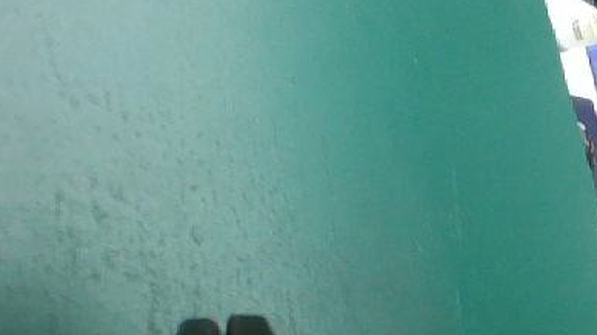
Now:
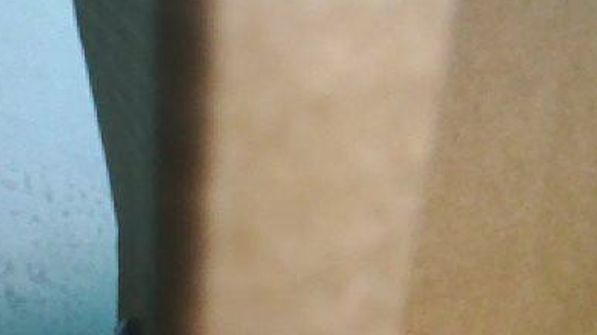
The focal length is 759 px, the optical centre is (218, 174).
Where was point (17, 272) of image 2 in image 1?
[109, 195]
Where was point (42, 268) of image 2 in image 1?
[128, 193]
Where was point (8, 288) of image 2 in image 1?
[102, 209]
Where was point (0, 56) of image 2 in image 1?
out of view
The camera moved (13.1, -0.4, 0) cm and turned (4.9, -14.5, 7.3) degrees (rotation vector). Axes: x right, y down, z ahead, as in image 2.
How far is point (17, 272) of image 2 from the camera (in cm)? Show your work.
Match in image 1: (109, 195)
Lens distortion: small
Without the rotation = (109, 195) rotated by (-4.9, 14.5, -7.3) degrees = (309, 262)
Shift in x = 309 - 17 = 292 px
Pixels from centre = 309 - 218 = 91 px
Depth = (focal length * move right - pixels from centre * move ahead) / shift = (759 * 13.1 - 91 * 0) / 292 = (9942.9 - 0) / 292 = 9942.9 / 292 = 34.1 cm
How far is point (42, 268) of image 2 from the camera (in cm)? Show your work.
Match in image 1: (128, 193)
Lens distortion: small
Without the rotation = (128, 193) rotated by (-4.9, 14.5, -7.3) degrees = (328, 258)
Shift in x = 328 - 42 = 286 px
Pixels from centre = 328 - 218 = 110 px
Depth = (focal length * move right - pixels from centre * move ahead) / shift = (759 * 13.1 - 110 * 0) / 286 = (9942.9 - 0) / 286 = 9942.9 / 286 = 34.8 cm
